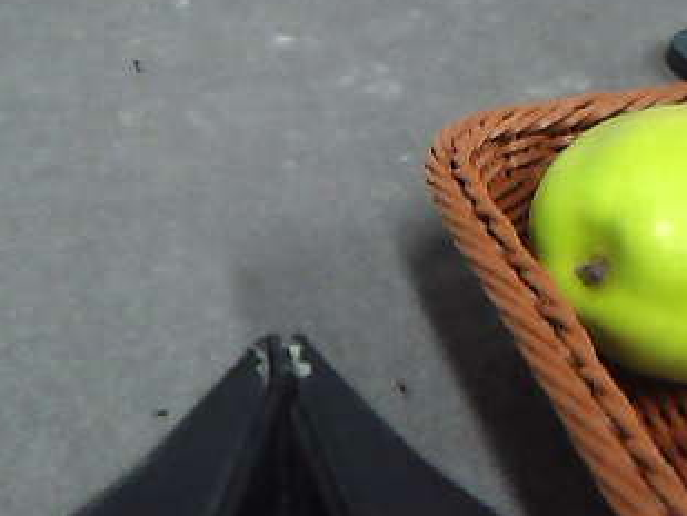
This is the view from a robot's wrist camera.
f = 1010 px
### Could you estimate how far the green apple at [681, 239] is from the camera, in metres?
0.251

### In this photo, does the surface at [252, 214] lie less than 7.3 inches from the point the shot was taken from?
No

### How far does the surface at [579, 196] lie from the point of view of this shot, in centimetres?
26.7

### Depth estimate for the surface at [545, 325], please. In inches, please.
9.4

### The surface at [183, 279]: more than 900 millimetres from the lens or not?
No

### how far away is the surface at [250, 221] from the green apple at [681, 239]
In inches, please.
7.1

